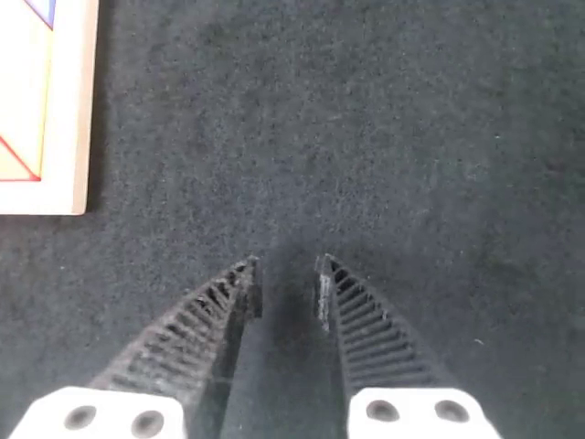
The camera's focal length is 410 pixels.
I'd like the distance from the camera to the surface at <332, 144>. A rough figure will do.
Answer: 135 millimeters
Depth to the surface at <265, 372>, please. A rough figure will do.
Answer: 131 millimeters
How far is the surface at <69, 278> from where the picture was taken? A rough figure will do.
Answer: 135 millimeters
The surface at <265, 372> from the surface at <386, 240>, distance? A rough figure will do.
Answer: 57 millimeters
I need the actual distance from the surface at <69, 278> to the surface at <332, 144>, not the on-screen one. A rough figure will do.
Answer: 95 millimeters
